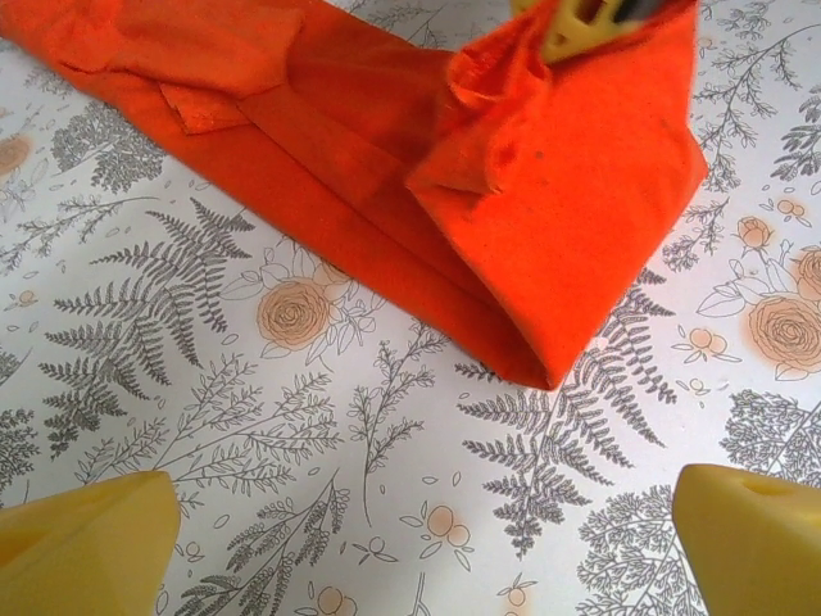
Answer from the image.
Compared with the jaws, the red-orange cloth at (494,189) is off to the right.
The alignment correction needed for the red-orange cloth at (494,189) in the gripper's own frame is 3 centimetres right and 3 centimetres up.
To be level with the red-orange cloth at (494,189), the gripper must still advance 11 centimetres.
